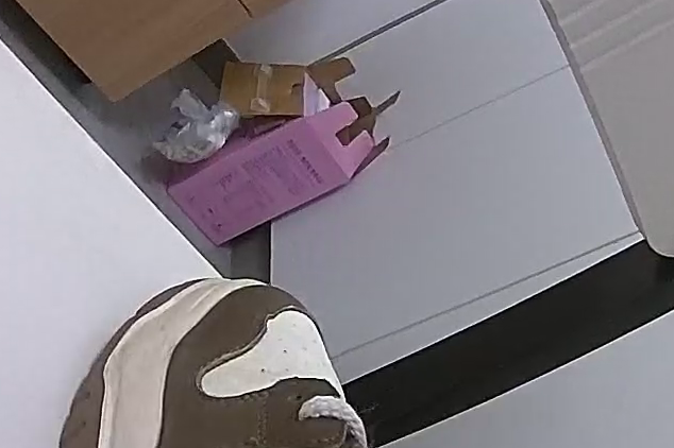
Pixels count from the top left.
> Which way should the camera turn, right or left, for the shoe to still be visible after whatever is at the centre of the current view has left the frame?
left
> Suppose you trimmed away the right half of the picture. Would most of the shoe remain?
yes
